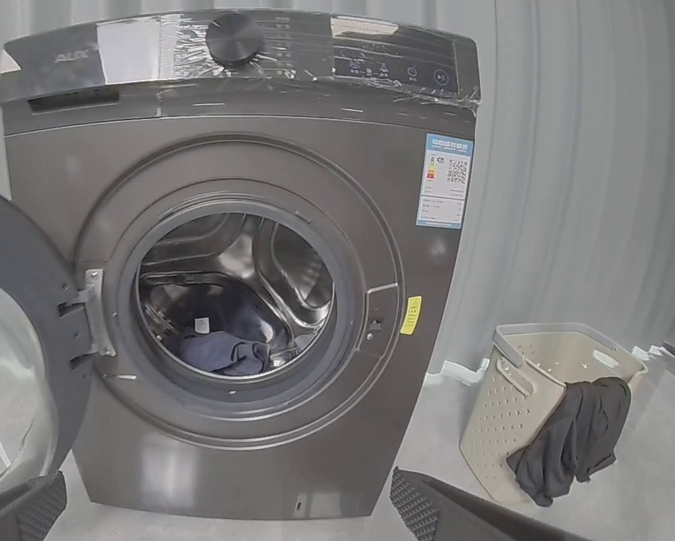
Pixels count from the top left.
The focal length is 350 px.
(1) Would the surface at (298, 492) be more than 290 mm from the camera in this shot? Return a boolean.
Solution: true
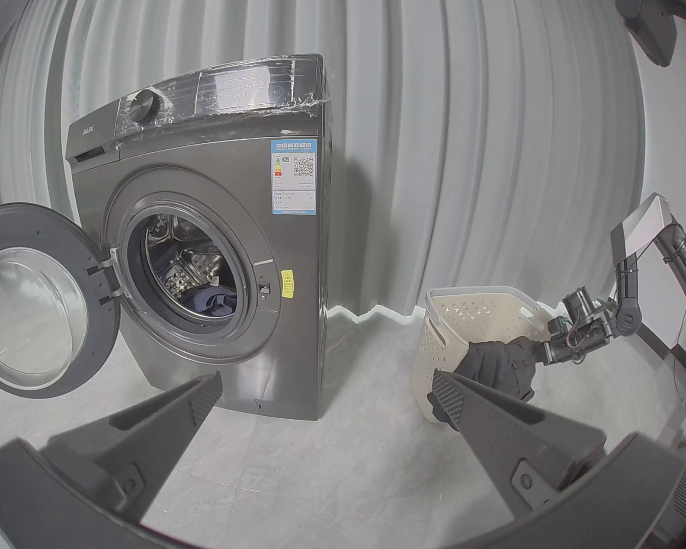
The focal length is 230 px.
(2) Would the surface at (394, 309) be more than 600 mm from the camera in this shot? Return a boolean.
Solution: true
